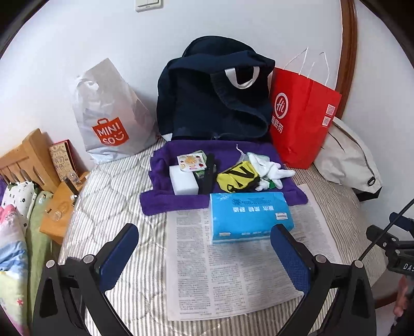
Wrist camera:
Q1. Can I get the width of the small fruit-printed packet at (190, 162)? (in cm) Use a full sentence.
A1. For the small fruit-printed packet at (190, 162), the width is 7.6 cm.

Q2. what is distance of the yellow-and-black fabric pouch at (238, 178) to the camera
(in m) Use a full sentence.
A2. The yellow-and-black fabric pouch at (238, 178) sits 0.379 m from the camera.

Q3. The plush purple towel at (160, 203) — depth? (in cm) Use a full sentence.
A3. Relative to the camera, the plush purple towel at (160, 203) sits at a depth of 32.3 cm.

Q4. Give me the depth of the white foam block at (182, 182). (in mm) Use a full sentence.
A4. The depth of the white foam block at (182, 182) is 346 mm.

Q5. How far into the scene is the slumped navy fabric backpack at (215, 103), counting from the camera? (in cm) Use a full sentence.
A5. The distance from the camera to the slumped navy fabric backpack at (215, 103) is 47.4 cm.

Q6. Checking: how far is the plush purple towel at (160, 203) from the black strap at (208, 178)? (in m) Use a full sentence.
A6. The plush purple towel at (160, 203) and the black strap at (208, 178) are 0.126 m apart.

